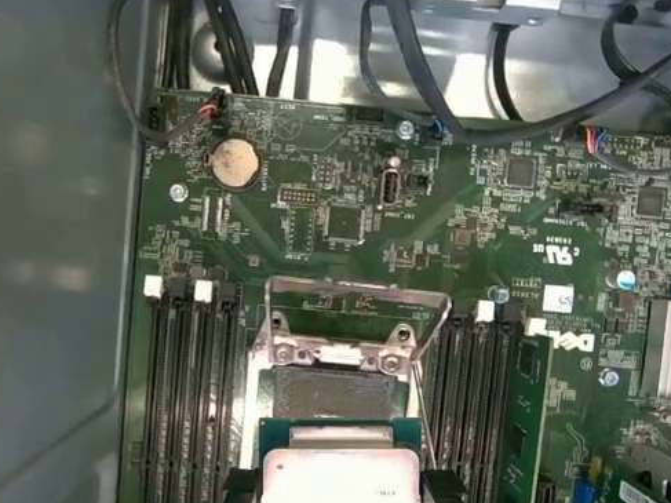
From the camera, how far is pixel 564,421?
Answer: 24.5 centimeters
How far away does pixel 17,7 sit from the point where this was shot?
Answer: 13.4 centimeters
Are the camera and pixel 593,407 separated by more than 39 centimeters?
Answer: No
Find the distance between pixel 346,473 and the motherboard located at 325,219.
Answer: 12.4 centimeters
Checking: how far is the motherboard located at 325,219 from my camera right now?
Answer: 24.0 centimeters
